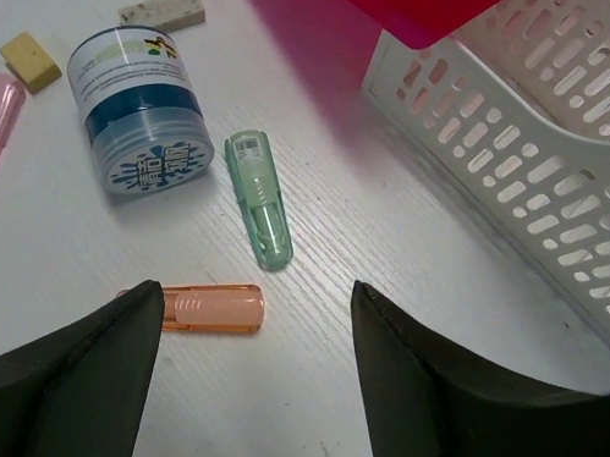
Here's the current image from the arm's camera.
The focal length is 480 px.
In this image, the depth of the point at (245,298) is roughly 27 centimetres.
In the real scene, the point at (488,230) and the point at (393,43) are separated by 13 centimetres, point to point.
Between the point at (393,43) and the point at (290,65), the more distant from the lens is the point at (290,65).
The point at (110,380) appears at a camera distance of 11 centimetres.
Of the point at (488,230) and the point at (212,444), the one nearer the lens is the point at (212,444).
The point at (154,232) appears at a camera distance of 28 centimetres.
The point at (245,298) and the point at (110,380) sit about 16 centimetres from each other.
